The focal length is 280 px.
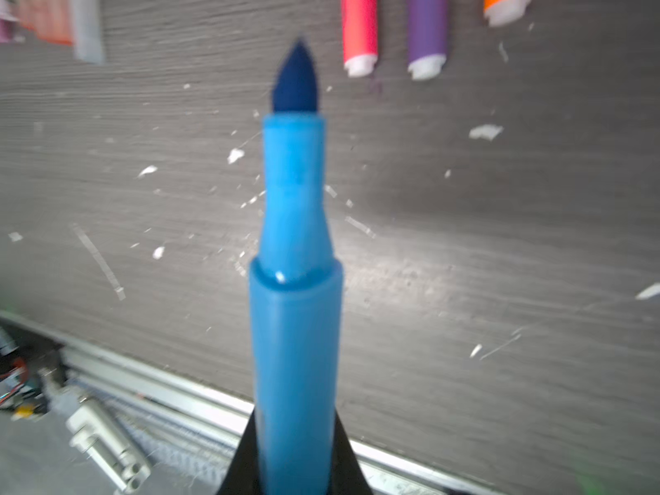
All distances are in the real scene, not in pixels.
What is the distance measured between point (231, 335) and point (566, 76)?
0.24 m

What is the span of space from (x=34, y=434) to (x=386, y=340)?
1.865 ft

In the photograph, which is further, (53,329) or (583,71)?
(53,329)

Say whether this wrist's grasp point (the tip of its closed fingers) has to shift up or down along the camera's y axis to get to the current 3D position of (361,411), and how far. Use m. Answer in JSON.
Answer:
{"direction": "down", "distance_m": 0.063}

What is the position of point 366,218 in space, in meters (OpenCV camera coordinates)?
(0.020, -0.016, 0.167)

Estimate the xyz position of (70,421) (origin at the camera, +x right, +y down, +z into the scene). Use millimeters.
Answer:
(-310, 195, 291)

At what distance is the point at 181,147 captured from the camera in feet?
0.58

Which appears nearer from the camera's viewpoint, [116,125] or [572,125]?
[572,125]

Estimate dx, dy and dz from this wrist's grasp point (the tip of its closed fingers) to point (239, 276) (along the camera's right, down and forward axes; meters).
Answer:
(-0.054, -0.031, 0.106)

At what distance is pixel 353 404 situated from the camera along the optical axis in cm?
21.1

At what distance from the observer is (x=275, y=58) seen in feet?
0.49

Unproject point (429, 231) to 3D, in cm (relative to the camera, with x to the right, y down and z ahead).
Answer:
(5.3, -0.8, 16.2)

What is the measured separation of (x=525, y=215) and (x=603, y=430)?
126mm

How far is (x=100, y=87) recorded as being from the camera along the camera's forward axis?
6.95 inches

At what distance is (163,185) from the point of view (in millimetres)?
190

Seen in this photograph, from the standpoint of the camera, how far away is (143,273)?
0.724 ft

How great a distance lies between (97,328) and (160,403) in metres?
0.10

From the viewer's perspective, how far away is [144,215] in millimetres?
202

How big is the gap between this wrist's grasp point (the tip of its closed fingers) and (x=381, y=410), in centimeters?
13.8

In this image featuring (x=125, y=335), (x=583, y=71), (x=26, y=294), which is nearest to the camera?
(x=583, y=71)

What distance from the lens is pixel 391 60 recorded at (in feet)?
0.46

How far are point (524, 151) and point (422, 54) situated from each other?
0.209ft

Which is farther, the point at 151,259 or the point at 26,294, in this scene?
the point at 26,294

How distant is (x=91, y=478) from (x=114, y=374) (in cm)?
23.7

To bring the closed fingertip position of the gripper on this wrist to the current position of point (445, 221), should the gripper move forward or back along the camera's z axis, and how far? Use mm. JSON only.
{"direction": "forward", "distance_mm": 66}

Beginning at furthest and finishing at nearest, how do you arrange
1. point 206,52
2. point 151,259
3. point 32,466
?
point 32,466, point 151,259, point 206,52

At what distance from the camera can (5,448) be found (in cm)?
42.4
